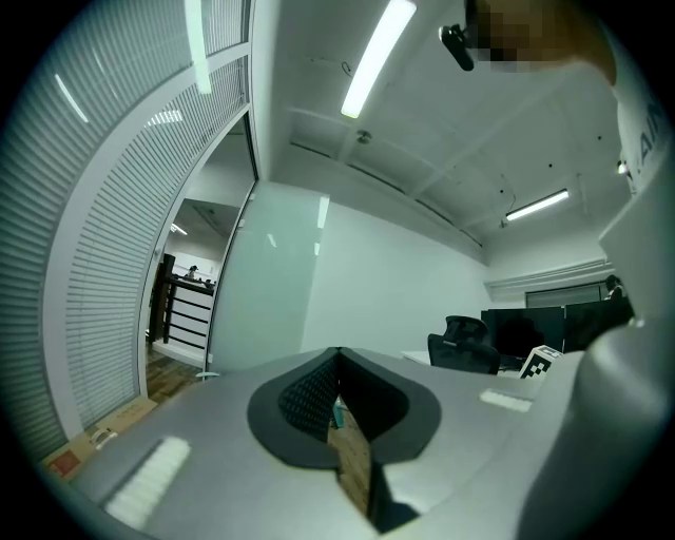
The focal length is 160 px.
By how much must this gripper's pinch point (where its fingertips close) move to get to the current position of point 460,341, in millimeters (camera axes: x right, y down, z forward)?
(623, 316, 551)

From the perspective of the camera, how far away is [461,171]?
6.826 feet

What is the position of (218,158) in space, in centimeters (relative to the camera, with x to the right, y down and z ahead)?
(-197.5, -184.5, 193.8)

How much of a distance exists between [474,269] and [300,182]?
4.076m

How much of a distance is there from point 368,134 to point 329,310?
208.8cm

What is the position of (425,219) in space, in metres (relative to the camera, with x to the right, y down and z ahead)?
(1.794, -1.027, 2.942)

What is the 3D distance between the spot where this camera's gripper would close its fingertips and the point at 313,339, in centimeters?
182.7

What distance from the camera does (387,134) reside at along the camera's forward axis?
1.891m

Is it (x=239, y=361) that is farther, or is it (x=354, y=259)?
(x=354, y=259)

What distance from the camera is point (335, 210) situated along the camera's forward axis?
86.40 inches

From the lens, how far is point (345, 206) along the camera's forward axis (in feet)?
7.947

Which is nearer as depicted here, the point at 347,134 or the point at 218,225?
the point at 347,134

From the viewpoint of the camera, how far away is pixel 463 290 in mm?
2738

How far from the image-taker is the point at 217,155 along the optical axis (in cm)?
194.1

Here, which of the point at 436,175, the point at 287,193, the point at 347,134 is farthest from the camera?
the point at 436,175

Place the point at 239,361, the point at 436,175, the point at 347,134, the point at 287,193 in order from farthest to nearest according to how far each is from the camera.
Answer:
the point at 436,175
the point at 347,134
the point at 287,193
the point at 239,361

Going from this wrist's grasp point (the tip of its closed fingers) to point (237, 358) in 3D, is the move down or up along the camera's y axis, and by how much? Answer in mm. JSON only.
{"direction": "down", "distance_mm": 778}

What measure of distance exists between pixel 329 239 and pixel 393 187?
1.919m

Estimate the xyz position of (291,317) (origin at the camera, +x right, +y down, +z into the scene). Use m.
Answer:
(-0.441, 0.459, 1.439)

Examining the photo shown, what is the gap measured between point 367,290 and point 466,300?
237.9 cm

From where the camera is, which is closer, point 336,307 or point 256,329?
point 256,329

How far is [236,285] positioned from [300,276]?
24.67 inches

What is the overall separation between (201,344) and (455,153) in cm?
443.3

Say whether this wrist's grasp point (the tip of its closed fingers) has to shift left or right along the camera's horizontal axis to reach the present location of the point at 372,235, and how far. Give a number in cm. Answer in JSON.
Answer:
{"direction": "right", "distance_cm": 50.4}

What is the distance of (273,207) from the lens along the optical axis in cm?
161.4

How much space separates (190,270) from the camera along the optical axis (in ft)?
6.630

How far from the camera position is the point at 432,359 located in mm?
889
